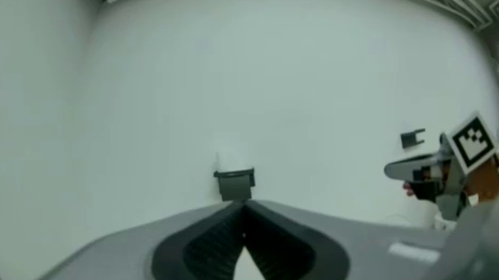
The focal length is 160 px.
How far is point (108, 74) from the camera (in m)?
0.992
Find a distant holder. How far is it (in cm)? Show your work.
Pixel: (235, 183)
Endpoints: (217, 186), (253, 184)
Size in the image = sqrt((253 - 217)**2 + (186 - 184)**2) = 36 px
True size ~ 16.4 cm
Distance = focal length * true size / size in the image = 160 * 16.4 / 36 = 72.9 cm
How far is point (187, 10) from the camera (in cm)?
108.7
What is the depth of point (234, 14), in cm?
104.9
